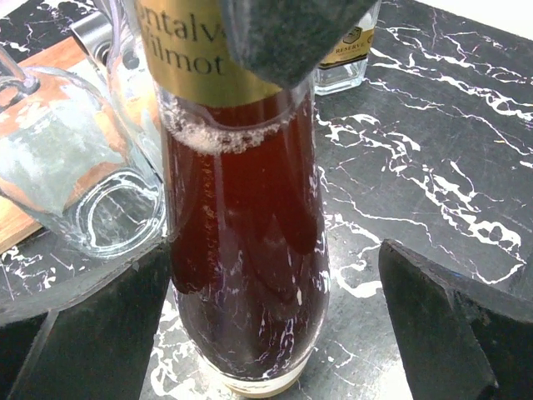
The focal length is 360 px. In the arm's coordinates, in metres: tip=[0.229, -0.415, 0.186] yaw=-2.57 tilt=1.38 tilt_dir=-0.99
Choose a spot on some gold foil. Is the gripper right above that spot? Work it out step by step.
Gold foil: at (195, 71)
Where the gripper would land: (275, 246)
Offset right in the picture: about -0.012 m
Offset up in the picture: about 0.000 m
Picture right, in the arm's axes = (cos(yaw), sin(yaw)) = (cos(-2.57), sin(-2.57)) = (-0.841, -0.541)
Picture up, in the arm's axes = (-sin(yaw), cos(yaw)) = (0.541, -0.841)
Move = offset right * picture right + offset up * picture up = -0.012 * (-0.841, -0.541) + 0.000 * (0.541, -0.841) = (0.010, 0.006) m
Target = tip + move = (0.229, -0.415) + (0.010, 0.006) = (0.239, -0.409) m
Length of the move = sqrt(0.010^2 + 0.006^2) = 0.012 m
Lined up (within 0.02 m)? 0.012 < 0.02, so yes
